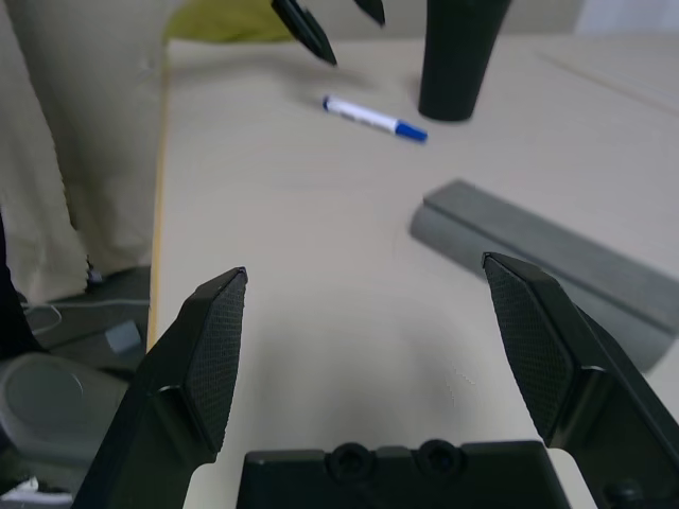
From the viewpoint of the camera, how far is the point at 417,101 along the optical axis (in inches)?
18.89

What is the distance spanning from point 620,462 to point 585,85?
0.624m

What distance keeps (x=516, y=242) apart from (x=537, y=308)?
0.515 feet

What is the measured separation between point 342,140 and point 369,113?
4.8 cm

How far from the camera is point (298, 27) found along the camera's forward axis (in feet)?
1.199

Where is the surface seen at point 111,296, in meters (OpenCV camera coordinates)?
(-0.624, 0.120, 1.162)

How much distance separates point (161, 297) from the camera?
0.775 ft

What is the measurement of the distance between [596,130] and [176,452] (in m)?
0.513

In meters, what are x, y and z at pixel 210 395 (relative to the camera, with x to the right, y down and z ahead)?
(-0.027, 0.031, 0.092)

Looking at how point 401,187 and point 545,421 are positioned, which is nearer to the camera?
point 545,421

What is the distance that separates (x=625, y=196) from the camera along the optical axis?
1.162 feet

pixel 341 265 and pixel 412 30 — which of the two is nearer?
pixel 341 265

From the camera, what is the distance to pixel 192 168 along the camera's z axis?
34.1cm

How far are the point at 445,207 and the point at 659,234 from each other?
0.616 feet

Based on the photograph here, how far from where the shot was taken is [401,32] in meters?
1.113

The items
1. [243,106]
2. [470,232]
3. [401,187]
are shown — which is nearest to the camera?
[470,232]

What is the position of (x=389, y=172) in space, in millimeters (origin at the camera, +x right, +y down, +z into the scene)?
(47, -70, 357)

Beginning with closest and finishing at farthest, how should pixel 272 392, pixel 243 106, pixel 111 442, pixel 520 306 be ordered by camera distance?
pixel 111 442, pixel 520 306, pixel 272 392, pixel 243 106

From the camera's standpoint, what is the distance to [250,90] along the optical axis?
0.473 metres

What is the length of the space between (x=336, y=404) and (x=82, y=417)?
18.6cm

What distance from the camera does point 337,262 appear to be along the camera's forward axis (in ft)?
0.884

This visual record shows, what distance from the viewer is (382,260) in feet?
0.901

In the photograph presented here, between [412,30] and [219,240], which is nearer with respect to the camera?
[219,240]
